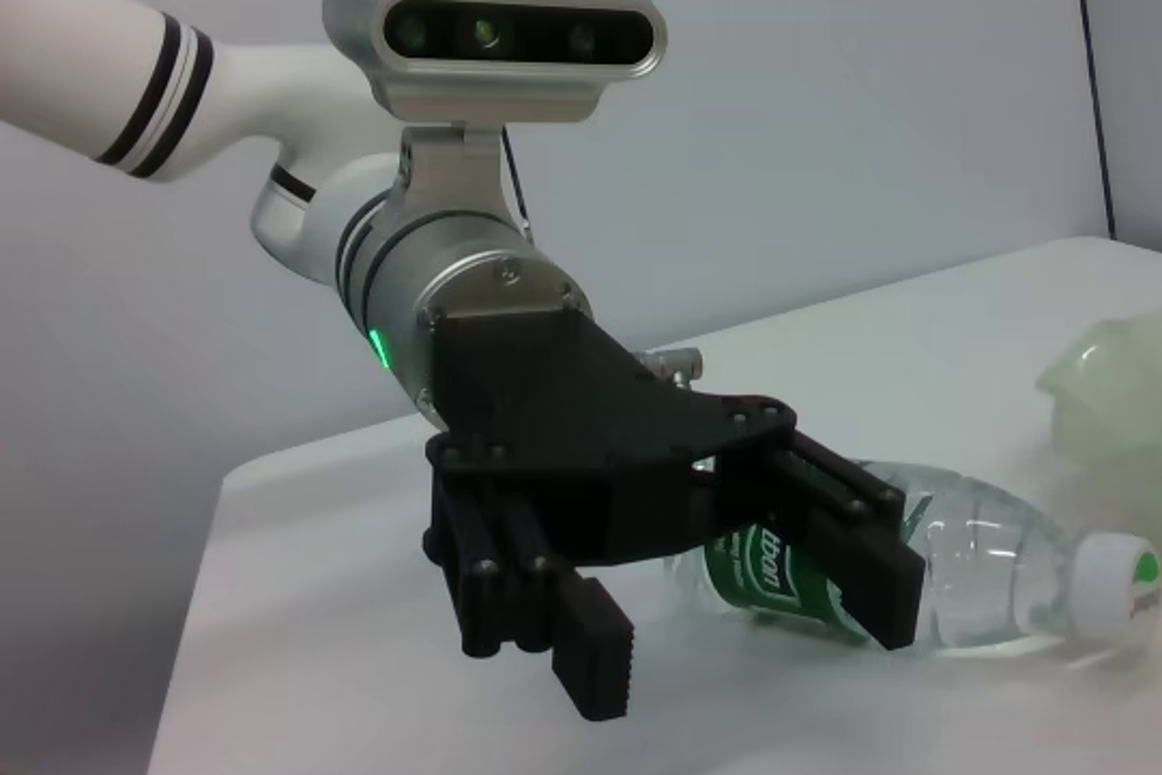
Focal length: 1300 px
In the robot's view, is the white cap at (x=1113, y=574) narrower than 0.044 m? Yep.
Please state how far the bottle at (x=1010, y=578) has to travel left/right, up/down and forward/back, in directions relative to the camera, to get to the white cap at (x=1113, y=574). Right: 0.026 m; up: 0.006 m; back: 0.020 m.
